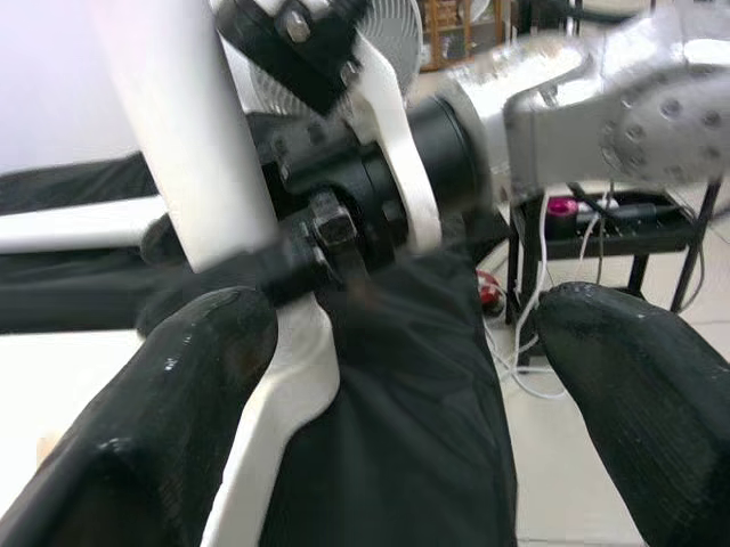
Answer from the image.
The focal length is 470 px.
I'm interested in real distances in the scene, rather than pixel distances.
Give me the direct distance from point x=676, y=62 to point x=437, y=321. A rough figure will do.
175 mm

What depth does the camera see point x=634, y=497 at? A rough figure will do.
71 mm

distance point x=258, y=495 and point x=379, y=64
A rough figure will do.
166 mm

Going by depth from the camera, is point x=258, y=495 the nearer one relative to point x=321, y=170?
nope

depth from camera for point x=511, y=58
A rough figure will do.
163 mm

